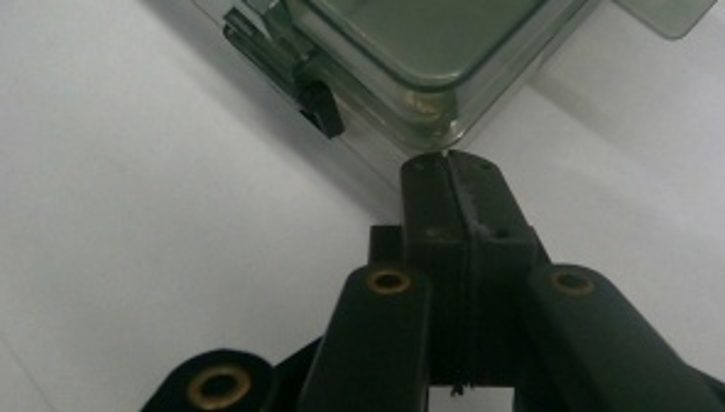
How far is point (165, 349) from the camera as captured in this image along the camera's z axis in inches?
5.17

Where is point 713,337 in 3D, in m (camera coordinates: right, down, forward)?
(0.076, 0.029, 0.112)

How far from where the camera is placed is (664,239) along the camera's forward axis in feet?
0.39

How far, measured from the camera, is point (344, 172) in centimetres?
13.2

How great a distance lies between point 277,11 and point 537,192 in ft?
0.23

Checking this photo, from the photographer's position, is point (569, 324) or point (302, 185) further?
point (302, 185)

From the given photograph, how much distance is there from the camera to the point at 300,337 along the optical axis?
0.13 metres

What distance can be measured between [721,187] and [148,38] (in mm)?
151

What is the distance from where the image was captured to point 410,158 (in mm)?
126

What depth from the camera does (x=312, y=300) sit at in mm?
128

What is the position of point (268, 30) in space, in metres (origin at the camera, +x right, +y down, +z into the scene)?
(-0.018, -0.033, 0.100)

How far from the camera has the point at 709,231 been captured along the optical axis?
0.12m

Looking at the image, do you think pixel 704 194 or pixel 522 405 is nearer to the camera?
pixel 522 405

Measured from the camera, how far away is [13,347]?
13.7 cm

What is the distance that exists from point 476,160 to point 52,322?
0.11 m

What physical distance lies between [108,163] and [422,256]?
0.10m

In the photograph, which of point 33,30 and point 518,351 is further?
point 33,30
